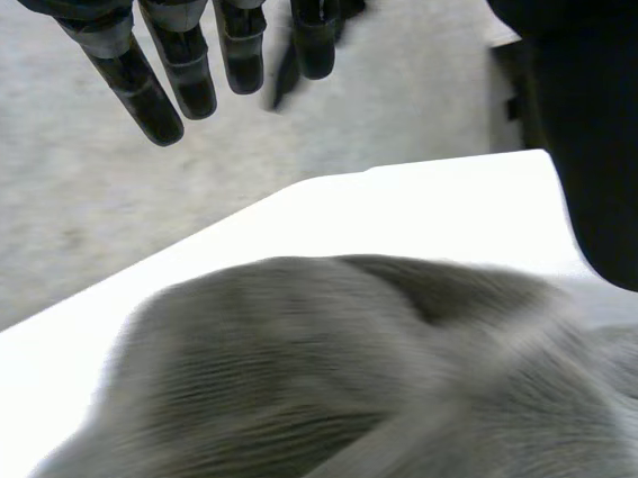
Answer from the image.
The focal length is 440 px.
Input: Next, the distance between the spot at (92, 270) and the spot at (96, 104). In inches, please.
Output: ~9.2 inches
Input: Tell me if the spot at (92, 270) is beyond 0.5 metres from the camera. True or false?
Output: true
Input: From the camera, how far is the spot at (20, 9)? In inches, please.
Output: ~21.9 inches
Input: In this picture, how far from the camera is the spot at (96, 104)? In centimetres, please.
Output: ~62.2 centimetres
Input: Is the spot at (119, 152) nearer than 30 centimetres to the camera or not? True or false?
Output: false
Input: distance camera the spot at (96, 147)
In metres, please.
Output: ~0.624 metres
